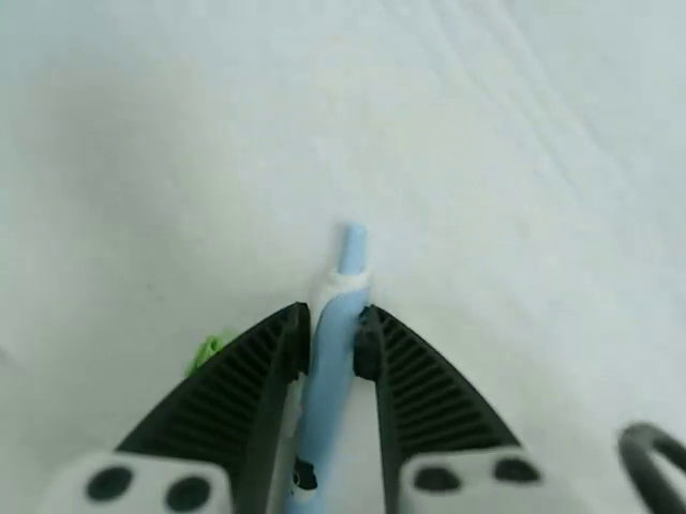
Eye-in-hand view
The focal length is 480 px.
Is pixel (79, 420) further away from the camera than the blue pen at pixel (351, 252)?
yep
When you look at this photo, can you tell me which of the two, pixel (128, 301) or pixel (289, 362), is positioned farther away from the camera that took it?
pixel (128, 301)
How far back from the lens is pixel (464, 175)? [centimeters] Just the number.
13.3
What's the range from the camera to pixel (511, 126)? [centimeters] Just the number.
12.8
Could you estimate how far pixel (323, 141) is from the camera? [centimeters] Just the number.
13.6
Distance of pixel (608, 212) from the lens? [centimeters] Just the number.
12.8
